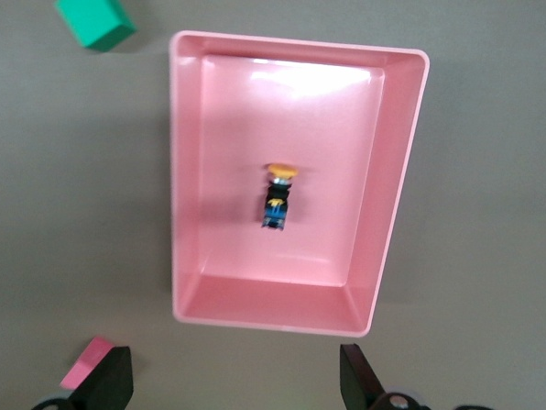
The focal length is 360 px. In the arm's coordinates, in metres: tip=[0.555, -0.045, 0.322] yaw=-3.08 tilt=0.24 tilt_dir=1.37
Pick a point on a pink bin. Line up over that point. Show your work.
Pink bin: at (325, 109)
Where the gripper would land: (264, 181)
Gap right in the picture: about 0.076 m
Gap up in the picture: about 0.092 m
Picture right, in the arm's axes = (cos(yaw), sin(yaw)) = (cos(-3.08), sin(-3.08)) = (-0.998, -0.062)
Picture up, in the arm's axes = (-sin(yaw), cos(yaw)) = (0.062, -0.998)
Move = gap right * picture right + gap up * picture up = 0.076 * (-0.998, -0.062) + 0.092 * (0.062, -0.998) = (-0.070, -0.097) m
Target = tip + move = (0.555, -0.045) + (-0.070, -0.097) = (0.485, -0.142) m
Length of the move = sqrt((-0.070)^2 + (-0.097)^2) = 0.120 m
Lined up already (within 0.02 m)? 0.120 >= 0.02, so no
